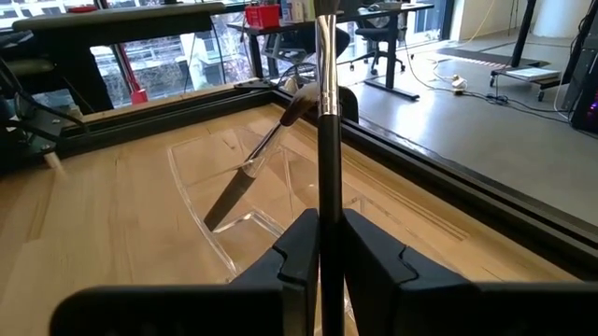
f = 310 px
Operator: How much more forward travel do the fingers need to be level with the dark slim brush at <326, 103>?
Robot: 0.6 centimeters.
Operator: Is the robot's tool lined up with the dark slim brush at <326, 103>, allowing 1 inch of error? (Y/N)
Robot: N
